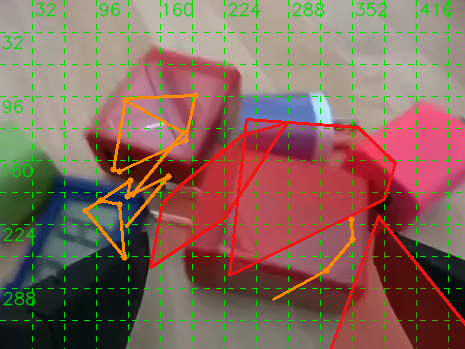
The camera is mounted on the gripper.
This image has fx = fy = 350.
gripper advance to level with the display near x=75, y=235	0.01 meters
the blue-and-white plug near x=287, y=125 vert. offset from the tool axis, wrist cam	0.03 meters up
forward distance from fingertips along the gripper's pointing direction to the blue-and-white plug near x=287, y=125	0.04 meters
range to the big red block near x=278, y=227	0.11 meters
